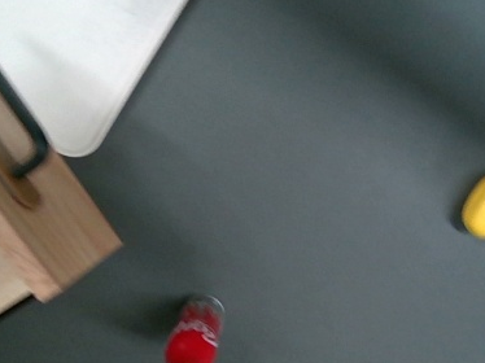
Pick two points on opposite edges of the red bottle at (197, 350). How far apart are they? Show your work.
Actual span ≈ 5.2 cm
Endpoints: (166, 344), (216, 355)
Span in pixels = √((216 − 166)² + (355 − 344)²) = 51 px
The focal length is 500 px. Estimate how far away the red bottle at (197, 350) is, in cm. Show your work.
Distance = focal length × actual span ÷ span in pixels = 500 × 5.2 ÷ 51 = 51.0 cm
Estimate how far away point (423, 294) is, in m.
0.646
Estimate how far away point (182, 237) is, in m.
0.609
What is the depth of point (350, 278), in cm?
63.4
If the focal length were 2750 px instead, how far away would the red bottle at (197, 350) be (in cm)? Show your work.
Distance = focal length × actual span ÷ span in pixels = 2750 × 5.2 ÷ 51 = 280.4 cm
